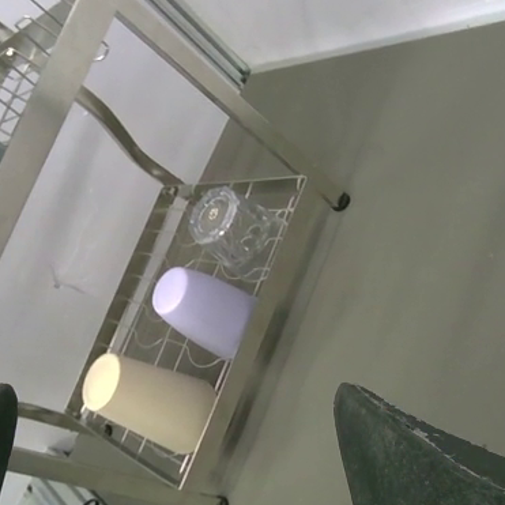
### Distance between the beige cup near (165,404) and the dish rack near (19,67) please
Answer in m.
0.403 metres

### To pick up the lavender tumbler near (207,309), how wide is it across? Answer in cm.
6.8 centimetres

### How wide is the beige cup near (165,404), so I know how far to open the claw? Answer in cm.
6.9 centimetres

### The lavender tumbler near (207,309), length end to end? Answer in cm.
10.5 centimetres

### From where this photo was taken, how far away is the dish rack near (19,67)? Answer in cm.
58.6 centimetres

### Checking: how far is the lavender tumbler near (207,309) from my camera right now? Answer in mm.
541 millimetres

